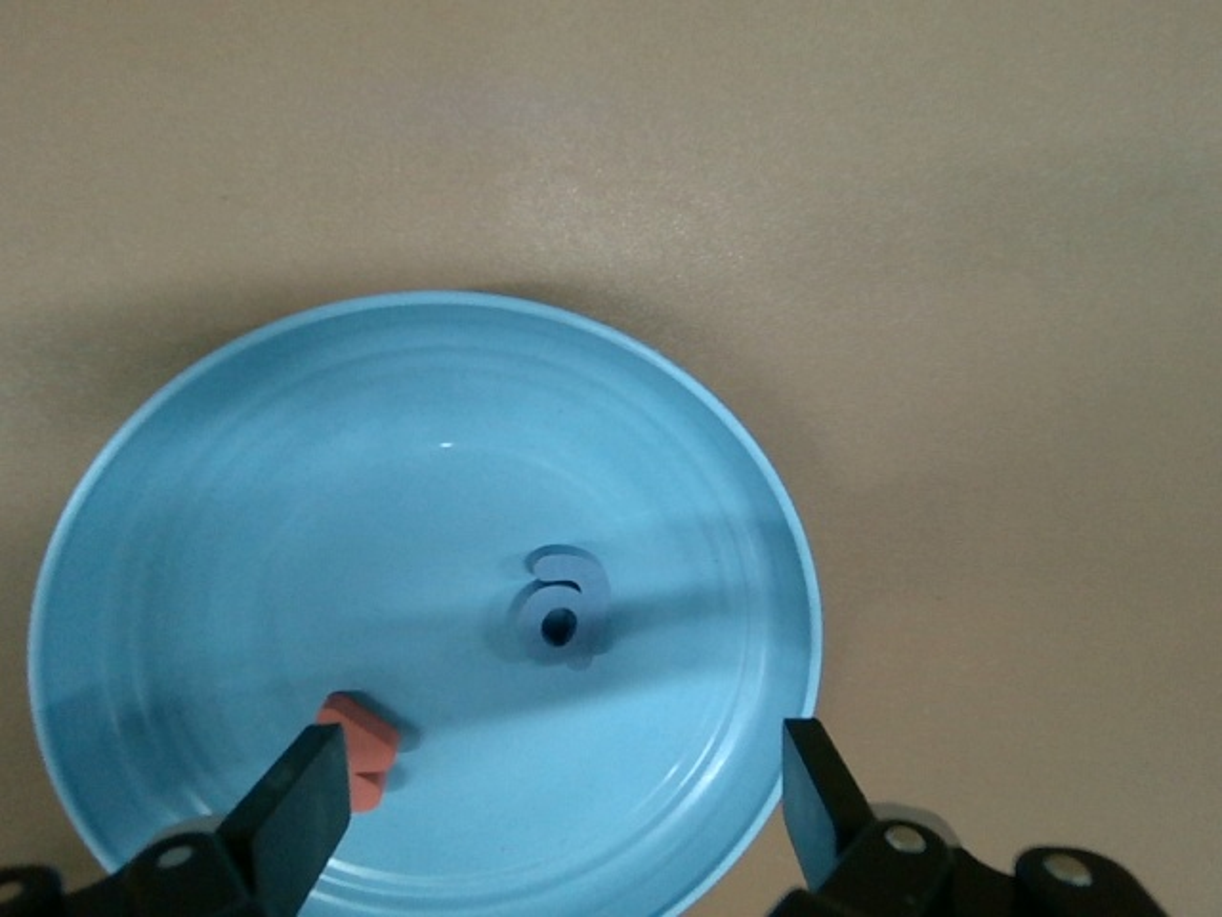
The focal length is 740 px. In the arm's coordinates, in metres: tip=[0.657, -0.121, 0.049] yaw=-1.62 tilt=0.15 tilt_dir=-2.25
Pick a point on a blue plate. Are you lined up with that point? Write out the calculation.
Blue plate: pixel (464, 511)
Where the gripper would land: (555, 645)
Gap right in the image ≈ -0.023 m
Gap up in the image ≈ 0.038 m
Image right, in the arm's axes = (cos(yaw), sin(yaw)) = (cos(-1.62), sin(-1.62)) = (-0.049, -0.999)
Image up, in the arm's axes = (-sin(yaw), cos(yaw)) = (0.999, -0.049)
Move = gap right × image right + gap up × image up = -0.023 × (-0.049, -0.999) + 0.038 × (0.999, -0.049) = (0.039, 0.021) m
Target = tip + move = (0.657, -0.121) + (0.039, 0.021) = (0.696, -0.100) m
Distance to move = √(0.039² + 0.021²) = 0.044 m
Lined up (within 0.02 m)? 0.044 ≥ 0.02, so no
